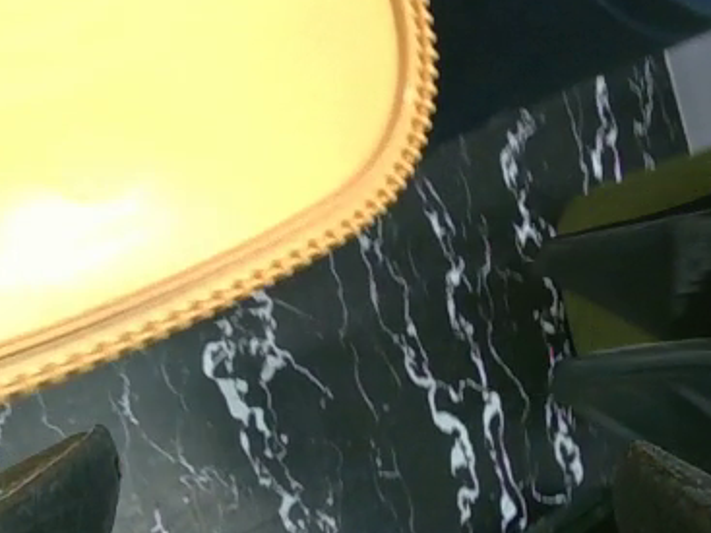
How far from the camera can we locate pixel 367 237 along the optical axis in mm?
568

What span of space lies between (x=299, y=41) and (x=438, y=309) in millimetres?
414

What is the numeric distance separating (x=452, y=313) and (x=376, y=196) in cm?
41.2

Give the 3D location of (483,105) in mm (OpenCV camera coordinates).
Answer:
(68, -84, 450)

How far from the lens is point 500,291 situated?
0.631 metres

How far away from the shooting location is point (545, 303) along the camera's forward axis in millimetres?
658

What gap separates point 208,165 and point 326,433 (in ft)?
1.224

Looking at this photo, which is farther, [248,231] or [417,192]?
[417,192]

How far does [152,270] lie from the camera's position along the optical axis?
16.3 cm

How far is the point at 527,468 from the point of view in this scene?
0.623m

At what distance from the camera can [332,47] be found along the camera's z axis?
19.8cm

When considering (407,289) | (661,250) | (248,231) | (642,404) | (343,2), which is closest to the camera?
(248,231)

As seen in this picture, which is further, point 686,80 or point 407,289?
point 686,80

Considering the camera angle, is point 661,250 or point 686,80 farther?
point 686,80

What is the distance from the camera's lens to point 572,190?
69.4 centimetres

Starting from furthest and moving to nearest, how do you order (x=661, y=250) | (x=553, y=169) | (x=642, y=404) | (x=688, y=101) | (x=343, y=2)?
(x=688, y=101)
(x=553, y=169)
(x=661, y=250)
(x=642, y=404)
(x=343, y=2)

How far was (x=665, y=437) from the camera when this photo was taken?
9.65 inches

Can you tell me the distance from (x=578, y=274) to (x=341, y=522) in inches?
10.63

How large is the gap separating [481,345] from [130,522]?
282 mm

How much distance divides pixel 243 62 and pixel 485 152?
0.474 meters

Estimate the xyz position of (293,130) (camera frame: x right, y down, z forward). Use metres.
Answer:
(-0.013, -0.029, 0.188)

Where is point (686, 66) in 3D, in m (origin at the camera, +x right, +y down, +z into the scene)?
(0.316, -0.189, 0.807)

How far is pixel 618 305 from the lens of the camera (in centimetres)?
33.0
